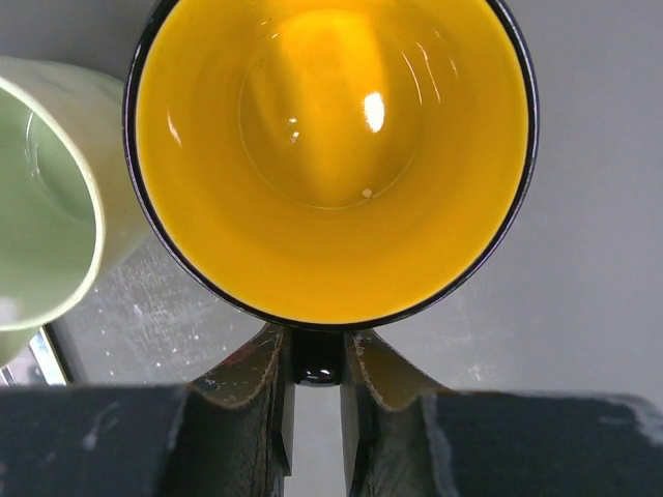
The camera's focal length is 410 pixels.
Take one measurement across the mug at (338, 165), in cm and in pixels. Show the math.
Actual size: about 9.0 cm
Opposite edges: (128, 165), (532, 165)
Size in pixels = 532 - 128 = 404 px
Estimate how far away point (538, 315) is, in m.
0.242
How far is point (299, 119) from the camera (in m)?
0.153
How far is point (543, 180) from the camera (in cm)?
21.2
